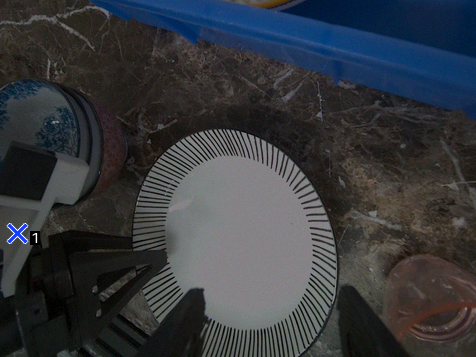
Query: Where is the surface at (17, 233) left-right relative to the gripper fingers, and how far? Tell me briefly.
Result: About 16.8 cm left.
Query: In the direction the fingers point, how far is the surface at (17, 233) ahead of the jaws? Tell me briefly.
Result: 6.3 cm forward.
